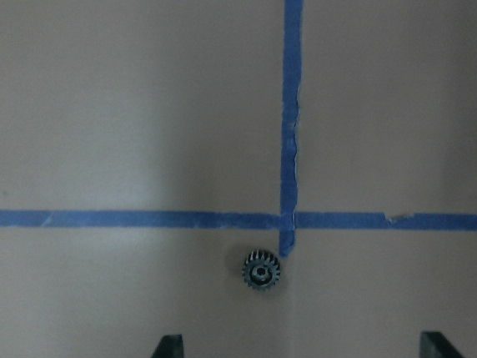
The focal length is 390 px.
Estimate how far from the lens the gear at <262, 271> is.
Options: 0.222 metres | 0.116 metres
0.222 metres
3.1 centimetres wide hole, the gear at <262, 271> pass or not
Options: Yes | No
Yes
